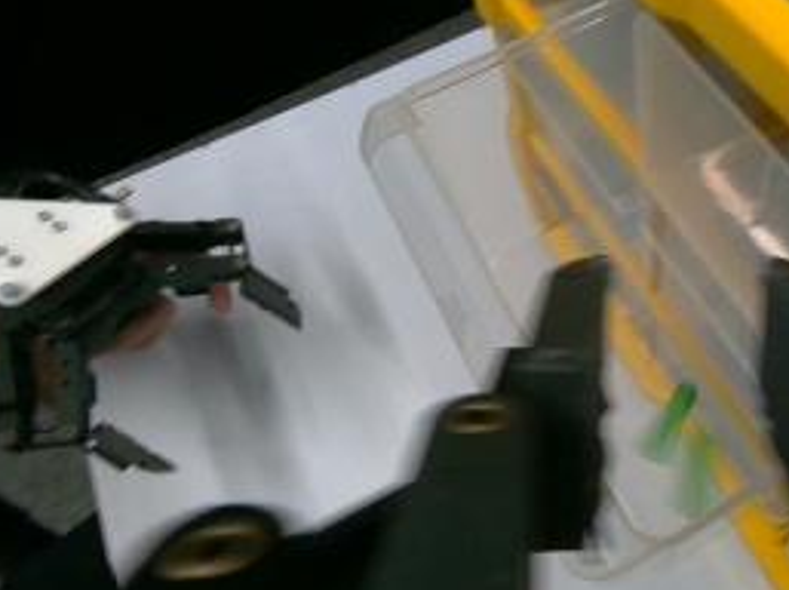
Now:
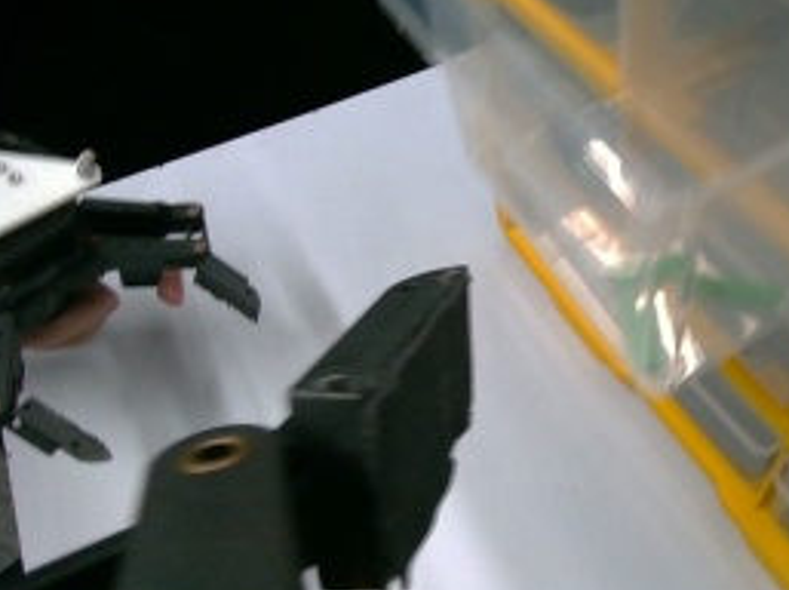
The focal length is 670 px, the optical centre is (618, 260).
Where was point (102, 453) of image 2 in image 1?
[169, 466]
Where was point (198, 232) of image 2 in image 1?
[238, 244]
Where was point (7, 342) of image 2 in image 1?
[75, 368]
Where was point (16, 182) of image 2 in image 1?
[61, 229]
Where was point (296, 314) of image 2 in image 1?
[340, 307]
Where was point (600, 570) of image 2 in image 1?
[619, 585]
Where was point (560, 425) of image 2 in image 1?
hidden
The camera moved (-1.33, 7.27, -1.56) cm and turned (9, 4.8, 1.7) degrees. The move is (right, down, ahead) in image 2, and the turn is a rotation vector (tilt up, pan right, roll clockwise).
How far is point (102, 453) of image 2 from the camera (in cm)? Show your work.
Match in image 1: (169, 466)
Lens distortion: small
Corrected for the turn = (169, 466) rotated by (-9, -4.8, -1.7) degrees = (56, 623)
Parallax in y = 623 - 453 = 170 px
Pixels from centre = 623 - 260 = 363 px
Depth = (focal length * move down - pixels from centre * move ahead) / parallax = (670 * 7.27 - 363 * (-1.56)) / 170 = (4870.9 - (-566.28)) / 170 = 5437.18 / 170 = 32.0 cm
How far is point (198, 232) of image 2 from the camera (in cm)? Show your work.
Match in image 1: (238, 244)
Lens distortion: small
Corrected for the turn = (238, 244) rotated by (-9, -4.8, -1.7) degrees = (157, 365)
Parallax in y = 365 - 232 = 133 px
Pixels from centre = 365 - 260 = 105 px
Depth = (focal length * move down - pixels from centre * move ahead) / parallax = (670 * 7.27 - 105 * (-1.56)) / 133 = (4870.9 - (-163.8)) / 133 = 5034.7 / 133 = 37.9 cm
